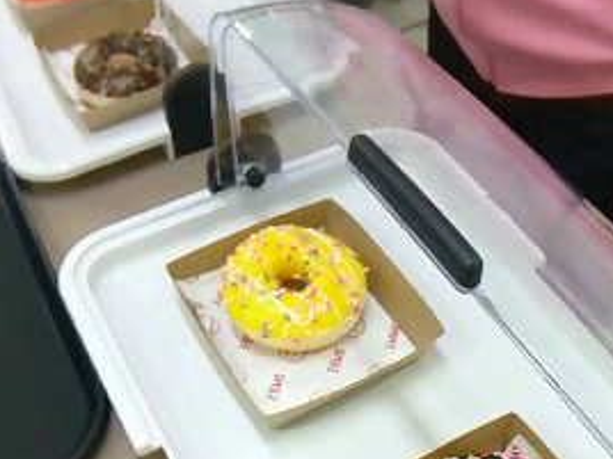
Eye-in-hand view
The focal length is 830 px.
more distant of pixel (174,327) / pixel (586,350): pixel (174,327)
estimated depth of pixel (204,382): 51.7 centimeters
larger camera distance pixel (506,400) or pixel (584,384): pixel (506,400)
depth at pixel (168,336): 54.2 centimeters
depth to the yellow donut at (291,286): 54.3 centimeters
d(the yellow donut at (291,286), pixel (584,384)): 25.3 centimeters
